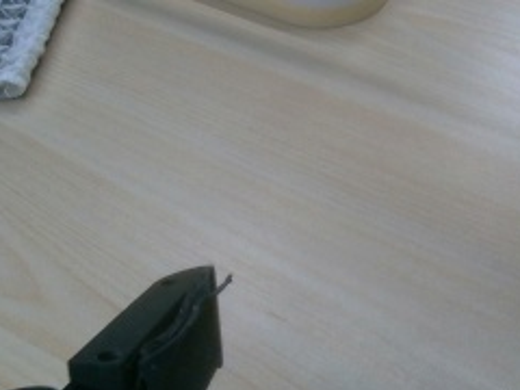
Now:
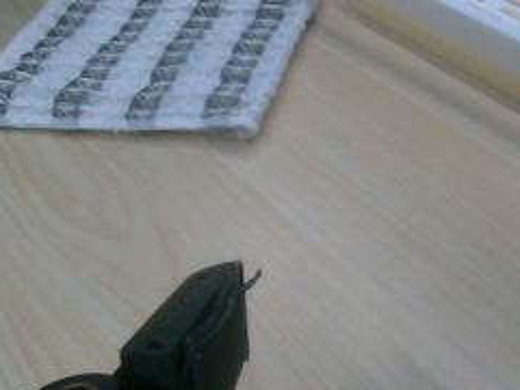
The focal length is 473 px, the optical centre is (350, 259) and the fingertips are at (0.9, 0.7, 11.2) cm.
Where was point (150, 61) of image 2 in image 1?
out of view
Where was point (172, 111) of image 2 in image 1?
out of view
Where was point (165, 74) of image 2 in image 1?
out of view
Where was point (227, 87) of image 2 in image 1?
out of view
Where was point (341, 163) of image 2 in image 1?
[113, 100]
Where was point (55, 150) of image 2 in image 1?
out of view
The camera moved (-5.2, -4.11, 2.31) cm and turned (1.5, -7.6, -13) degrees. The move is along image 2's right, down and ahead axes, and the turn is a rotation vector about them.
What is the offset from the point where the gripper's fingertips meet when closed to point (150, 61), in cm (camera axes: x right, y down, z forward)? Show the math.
Match in image 1: out of view, so can't triangulate
Depth by eye ~ 21.5 cm
Right of the camera = (x - centre x) * depth / focal length = (150 - 350) * 21.5 / 473 = -9.1 cm
Down from the camera = (y - centre y) * depth / focal length = (61 - 259) * 21.5 / 473 = -9.0 cm
From the fingertips = (right, down, depth) - fingertips = (-9.1, -9.0, 21.5) - (0.9, 0.7, 11.2) = (-10.0, -9.7, 10.3) cm
Would the fingertips close on that exact spot? no
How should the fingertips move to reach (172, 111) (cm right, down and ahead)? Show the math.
Match in image 1: out of view, so can't triangulate
Depth by eye ~ 19.6 cm
Right of the camera = (x - centre x) * depth / focal length = (172 - 350) * 19.6 / 473 = -7.4 cm
Down from the camera = (y - centre y) * depth / focal length = (111 - 259) * 19.6 / 473 = -6.1 cm
From the fingertips = (right, down, depth) - fingertips = (-7.4, -6.1, 19.6) - (0.9, 0.7, 11.2) = (-8.3, -6.8, 8.4) cm
Would the fingertips close on that exact spot? no
